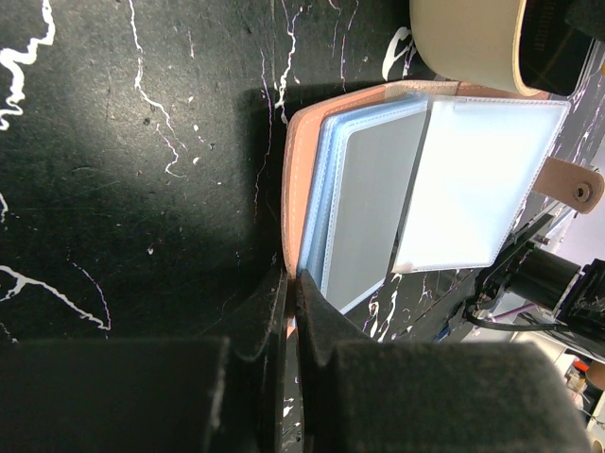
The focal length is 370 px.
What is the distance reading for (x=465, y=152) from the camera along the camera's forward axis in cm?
16.4

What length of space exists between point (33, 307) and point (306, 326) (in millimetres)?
68

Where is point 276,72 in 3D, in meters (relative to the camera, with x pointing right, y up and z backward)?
(-0.006, 0.047, -0.110)

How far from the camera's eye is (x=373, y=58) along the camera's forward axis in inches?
5.33

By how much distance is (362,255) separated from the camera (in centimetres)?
16.3

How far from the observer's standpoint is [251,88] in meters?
0.11

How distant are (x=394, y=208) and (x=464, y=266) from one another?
76 mm

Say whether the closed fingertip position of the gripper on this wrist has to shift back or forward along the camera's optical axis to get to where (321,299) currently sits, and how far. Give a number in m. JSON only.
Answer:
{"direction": "back", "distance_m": 0.042}

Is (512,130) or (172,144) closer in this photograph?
(172,144)

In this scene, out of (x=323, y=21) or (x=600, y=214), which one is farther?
(x=600, y=214)

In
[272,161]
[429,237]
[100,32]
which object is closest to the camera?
[100,32]

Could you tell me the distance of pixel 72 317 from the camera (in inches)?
3.92

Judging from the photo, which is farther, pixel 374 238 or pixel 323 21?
pixel 374 238

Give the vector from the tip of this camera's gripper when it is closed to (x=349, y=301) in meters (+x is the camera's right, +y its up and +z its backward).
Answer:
(0.027, -0.015, -0.024)

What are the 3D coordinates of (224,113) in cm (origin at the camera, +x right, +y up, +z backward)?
(-2.0, 3.3, -10.4)

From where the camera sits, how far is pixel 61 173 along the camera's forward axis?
0.08 m

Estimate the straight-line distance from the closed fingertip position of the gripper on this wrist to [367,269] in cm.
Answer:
4.2

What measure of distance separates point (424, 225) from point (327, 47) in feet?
0.34

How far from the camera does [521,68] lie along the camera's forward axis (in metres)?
0.14

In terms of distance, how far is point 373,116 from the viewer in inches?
4.86

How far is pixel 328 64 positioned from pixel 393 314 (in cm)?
19.0

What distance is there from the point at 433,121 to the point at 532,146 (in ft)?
0.18

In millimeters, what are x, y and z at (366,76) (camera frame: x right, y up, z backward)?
(26, 57, -137)

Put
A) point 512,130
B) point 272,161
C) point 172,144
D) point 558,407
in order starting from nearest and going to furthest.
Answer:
1. point 558,407
2. point 172,144
3. point 272,161
4. point 512,130

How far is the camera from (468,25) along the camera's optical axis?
0.12m

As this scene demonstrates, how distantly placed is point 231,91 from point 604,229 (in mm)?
745

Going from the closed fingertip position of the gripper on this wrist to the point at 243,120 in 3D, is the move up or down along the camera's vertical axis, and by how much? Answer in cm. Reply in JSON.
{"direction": "up", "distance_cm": 5.1}
